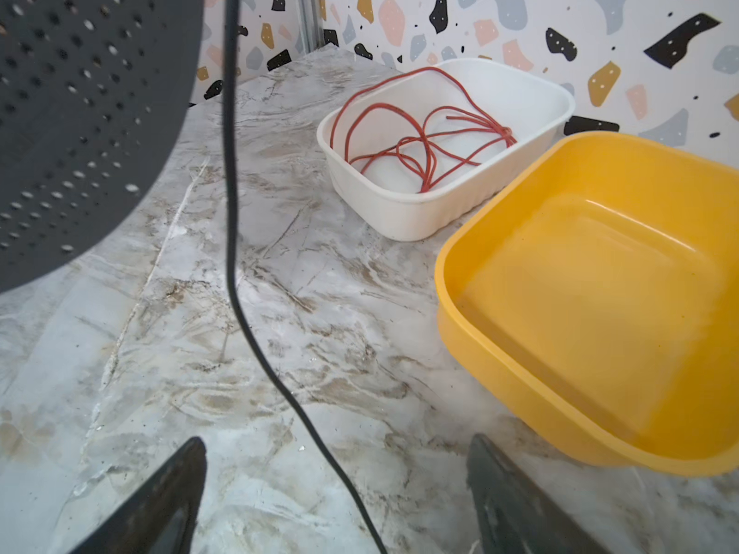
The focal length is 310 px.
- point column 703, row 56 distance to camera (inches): 12.5
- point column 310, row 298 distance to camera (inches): 10.8
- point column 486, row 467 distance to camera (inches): 3.5
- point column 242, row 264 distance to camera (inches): 11.7
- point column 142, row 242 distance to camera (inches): 12.4
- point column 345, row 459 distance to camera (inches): 8.1
